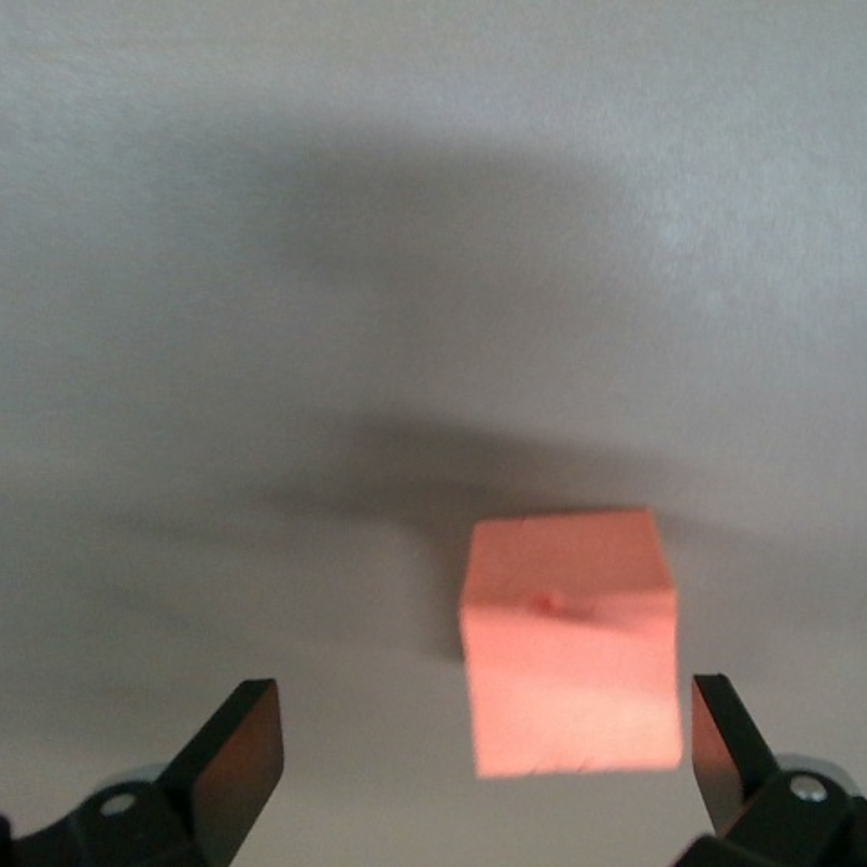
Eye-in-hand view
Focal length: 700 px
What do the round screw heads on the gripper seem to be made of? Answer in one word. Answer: Metal
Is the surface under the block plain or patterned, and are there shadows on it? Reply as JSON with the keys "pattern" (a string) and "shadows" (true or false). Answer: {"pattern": "plain", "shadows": true}
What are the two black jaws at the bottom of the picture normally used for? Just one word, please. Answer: Gripping
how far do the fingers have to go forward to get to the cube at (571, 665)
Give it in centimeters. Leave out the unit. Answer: 3.5
